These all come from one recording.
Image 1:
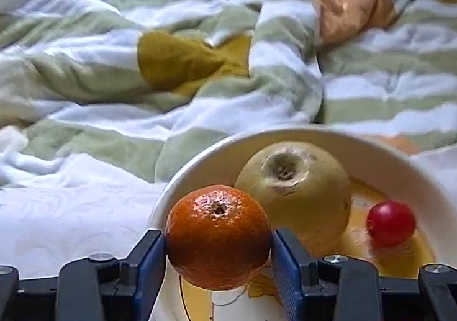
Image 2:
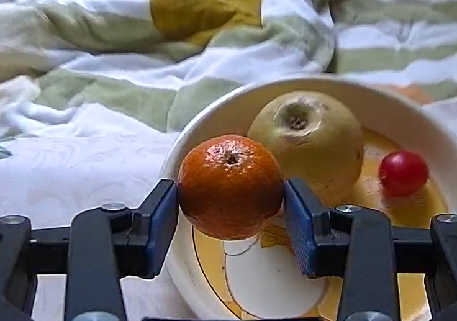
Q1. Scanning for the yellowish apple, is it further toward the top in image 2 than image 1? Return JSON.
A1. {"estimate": "yes"}

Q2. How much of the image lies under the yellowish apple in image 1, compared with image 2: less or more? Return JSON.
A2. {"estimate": "less"}

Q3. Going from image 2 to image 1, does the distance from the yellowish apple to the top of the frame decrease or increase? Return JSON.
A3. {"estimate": "increase"}

